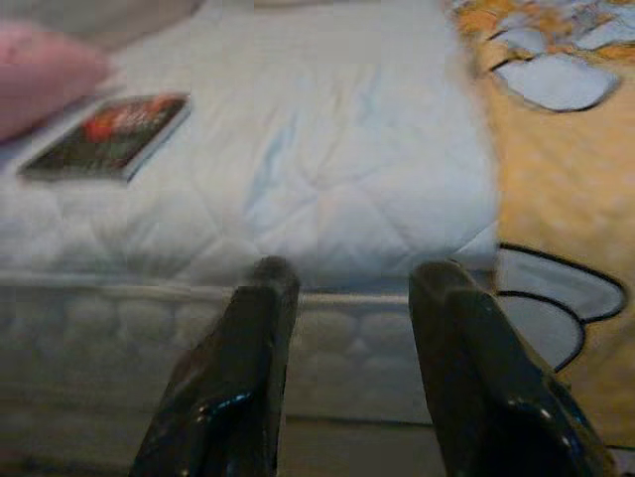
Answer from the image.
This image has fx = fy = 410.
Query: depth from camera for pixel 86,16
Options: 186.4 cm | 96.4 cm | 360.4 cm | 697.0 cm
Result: 96.4 cm
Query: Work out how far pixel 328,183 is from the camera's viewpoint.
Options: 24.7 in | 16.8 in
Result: 16.8 in
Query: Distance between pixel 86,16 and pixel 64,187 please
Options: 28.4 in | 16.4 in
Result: 28.4 in
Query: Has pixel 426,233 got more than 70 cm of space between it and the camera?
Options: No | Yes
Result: No
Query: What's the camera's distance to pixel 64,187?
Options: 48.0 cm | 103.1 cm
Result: 48.0 cm
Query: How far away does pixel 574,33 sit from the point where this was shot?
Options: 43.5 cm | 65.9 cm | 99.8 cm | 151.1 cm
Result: 65.9 cm
